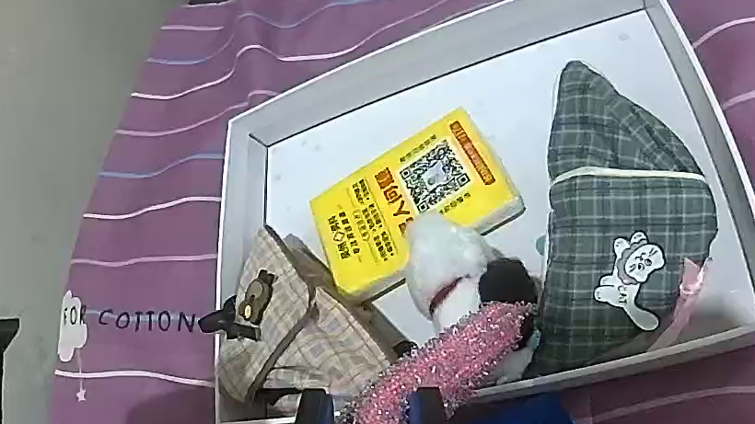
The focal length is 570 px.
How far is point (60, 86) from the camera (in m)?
0.55
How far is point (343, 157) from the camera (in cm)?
33.8
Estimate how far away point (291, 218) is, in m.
0.34
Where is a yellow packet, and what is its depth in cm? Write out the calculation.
Pixel: (444, 170)
Edges: (326, 257), (495, 157)
Span in pixels = √((495 - 326)² + (257 - 157)²) = 196 px
True span ≈ 10.0 cm
Depth = focal length × true span / span in pixels = 570 × 10.0 / 196 = 29.1 cm
